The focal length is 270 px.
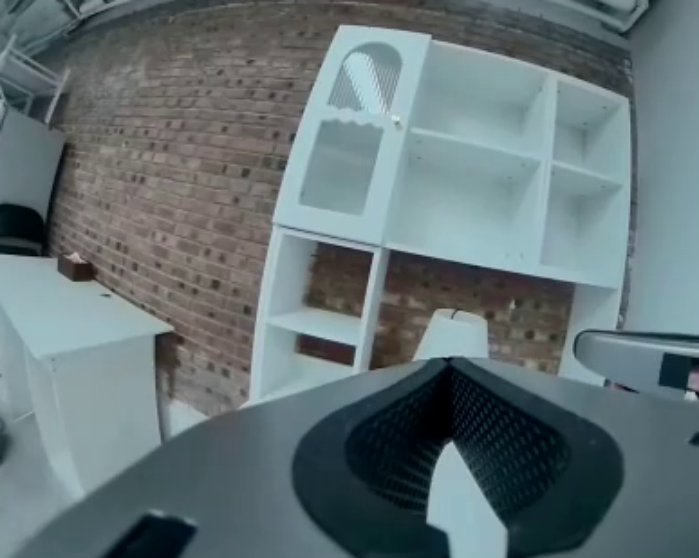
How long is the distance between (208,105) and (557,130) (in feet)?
5.138

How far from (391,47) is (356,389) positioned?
0.891m

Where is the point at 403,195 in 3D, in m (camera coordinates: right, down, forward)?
(0.175, -0.281, 0.883)

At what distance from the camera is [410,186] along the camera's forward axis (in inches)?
34.48

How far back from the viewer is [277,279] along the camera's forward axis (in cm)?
78.7

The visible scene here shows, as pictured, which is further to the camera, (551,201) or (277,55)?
(277,55)

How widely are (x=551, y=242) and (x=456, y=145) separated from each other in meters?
0.516

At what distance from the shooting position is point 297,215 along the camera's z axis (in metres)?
0.725

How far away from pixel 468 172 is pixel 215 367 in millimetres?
1292

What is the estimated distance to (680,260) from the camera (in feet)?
1.682

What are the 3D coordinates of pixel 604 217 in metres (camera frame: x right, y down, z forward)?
(0.799, -0.174, 0.600)

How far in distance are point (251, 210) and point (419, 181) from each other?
68.1 centimetres

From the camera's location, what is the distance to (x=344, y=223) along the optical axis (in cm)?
69.2

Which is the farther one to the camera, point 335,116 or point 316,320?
point 316,320

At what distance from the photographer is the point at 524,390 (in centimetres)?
7.3

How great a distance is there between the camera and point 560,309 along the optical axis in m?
0.840

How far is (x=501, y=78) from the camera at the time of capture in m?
0.639

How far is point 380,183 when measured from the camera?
659 millimetres

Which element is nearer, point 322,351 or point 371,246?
point 371,246

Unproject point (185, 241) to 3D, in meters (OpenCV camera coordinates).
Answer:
(-0.737, -0.144, 1.205)

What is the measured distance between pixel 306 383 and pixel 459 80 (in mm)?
1175
